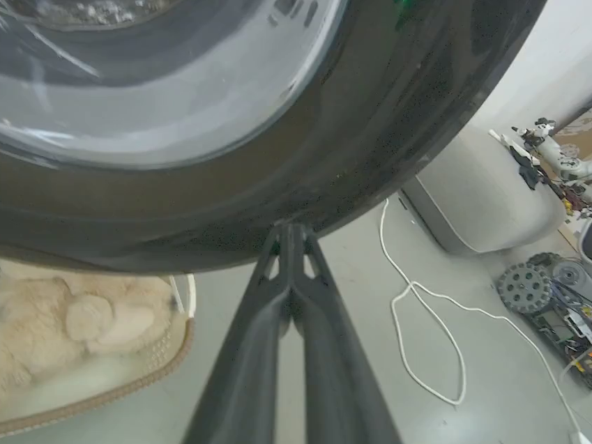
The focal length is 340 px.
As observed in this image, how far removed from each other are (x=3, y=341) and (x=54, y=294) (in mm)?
66

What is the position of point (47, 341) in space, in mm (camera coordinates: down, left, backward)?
(133, 276, -376)

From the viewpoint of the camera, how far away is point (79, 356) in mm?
405

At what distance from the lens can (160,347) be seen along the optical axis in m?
0.442

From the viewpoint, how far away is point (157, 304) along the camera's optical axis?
436 mm

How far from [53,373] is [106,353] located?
57mm

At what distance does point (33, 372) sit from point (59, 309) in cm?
7.2

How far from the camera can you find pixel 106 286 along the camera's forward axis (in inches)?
16.19

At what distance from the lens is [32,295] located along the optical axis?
1.259ft

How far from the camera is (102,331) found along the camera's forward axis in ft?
1.317

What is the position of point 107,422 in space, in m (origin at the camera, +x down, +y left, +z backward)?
(0.268, 0.252, -0.453)

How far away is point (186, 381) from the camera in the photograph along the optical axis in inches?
21.44

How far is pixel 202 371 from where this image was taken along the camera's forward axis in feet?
1.861
